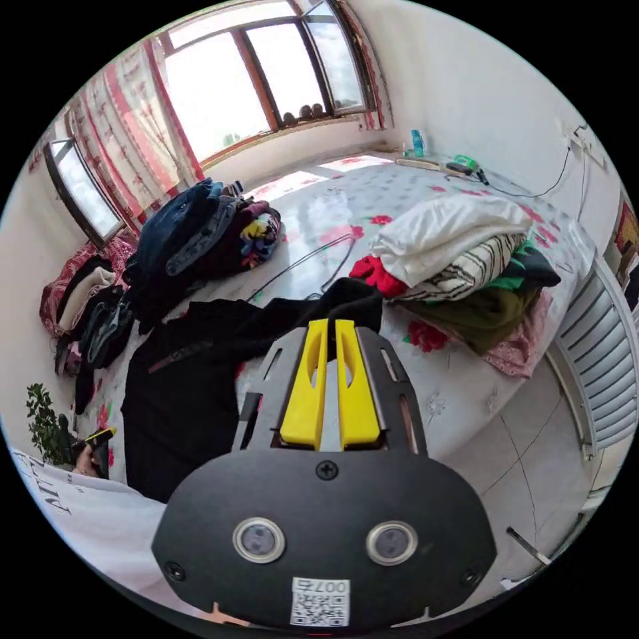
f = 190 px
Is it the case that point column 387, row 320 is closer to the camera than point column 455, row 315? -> Nope
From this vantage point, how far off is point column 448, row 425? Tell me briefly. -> Roughly 24.5 centimetres.
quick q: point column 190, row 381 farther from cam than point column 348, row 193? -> Nope
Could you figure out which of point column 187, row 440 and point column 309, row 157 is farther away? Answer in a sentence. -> The more distant is point column 309, row 157.
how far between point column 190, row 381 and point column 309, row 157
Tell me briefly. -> roughly 200.6 centimetres
